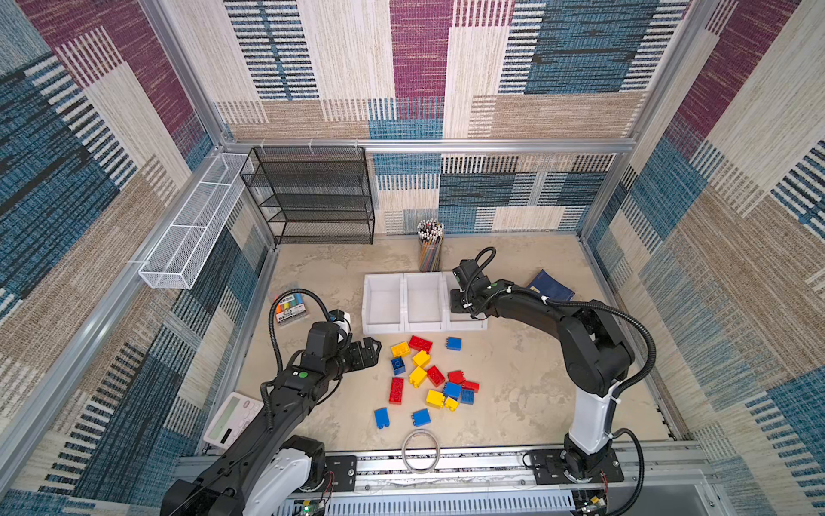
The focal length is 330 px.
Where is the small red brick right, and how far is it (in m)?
(469, 385), 0.875 m
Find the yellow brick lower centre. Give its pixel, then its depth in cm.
(419, 375), 87.1 cm
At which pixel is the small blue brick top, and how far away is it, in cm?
(452, 343), 94.5 cm
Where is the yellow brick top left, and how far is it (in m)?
(402, 350), 0.932 m
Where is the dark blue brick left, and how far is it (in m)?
(398, 364), 0.875 m
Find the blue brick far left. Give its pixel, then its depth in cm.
(382, 417), 81.8 cm
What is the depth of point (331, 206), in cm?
116.0
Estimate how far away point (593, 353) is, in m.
0.510
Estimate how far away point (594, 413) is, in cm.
57.3
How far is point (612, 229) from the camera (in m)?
1.102
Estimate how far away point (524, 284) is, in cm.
108.2
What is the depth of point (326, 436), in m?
0.806
